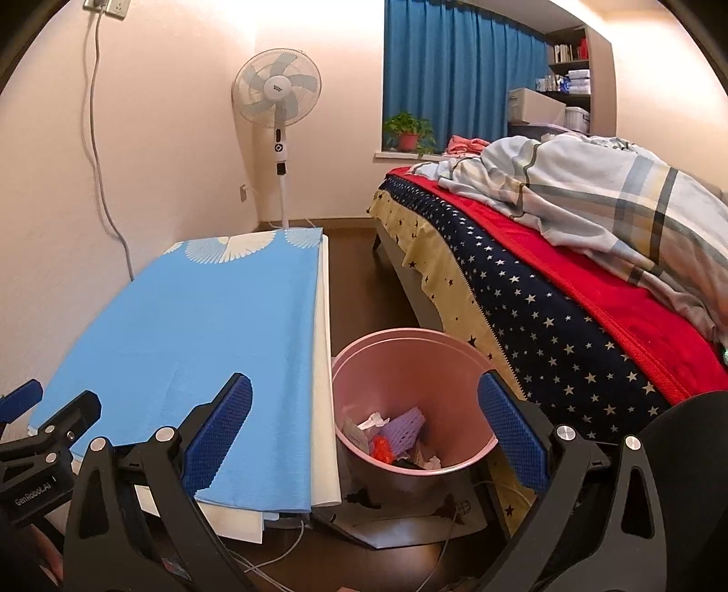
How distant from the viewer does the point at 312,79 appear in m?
1.049

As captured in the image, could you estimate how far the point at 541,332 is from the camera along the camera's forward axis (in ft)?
0.900

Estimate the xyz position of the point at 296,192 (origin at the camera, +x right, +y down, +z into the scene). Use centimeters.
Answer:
(-42.1, -67.1, 164.4)

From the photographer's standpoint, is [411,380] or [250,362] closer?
[250,362]

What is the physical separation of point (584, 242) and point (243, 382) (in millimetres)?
411

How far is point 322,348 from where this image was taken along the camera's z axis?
35.7cm

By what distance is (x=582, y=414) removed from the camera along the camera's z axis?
20.0 cm

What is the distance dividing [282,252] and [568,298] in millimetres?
572

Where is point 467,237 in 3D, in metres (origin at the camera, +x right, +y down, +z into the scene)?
(0.172, -0.101, 0.434)

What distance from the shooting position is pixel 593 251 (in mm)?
279

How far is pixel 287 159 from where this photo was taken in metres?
1.512

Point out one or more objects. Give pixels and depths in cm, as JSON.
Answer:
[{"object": "bed", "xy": [569, 273], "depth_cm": 27.8}, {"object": "potted plant", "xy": [410, 132], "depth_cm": 168.8}, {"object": "pink trash bin", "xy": [410, 360], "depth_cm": 46.4}, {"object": "blue-covered table", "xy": [191, 328], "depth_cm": 38.5}, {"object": "standing fan", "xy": [278, 100], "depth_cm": 106.0}]

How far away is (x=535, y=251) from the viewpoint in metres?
0.339

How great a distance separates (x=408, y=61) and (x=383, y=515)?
107.18 inches

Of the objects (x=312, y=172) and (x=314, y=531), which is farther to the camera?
(x=312, y=172)

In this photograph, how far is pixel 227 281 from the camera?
517 millimetres

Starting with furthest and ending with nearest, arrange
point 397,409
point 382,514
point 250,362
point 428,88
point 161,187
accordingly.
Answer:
point 428,88
point 161,187
point 397,409
point 382,514
point 250,362
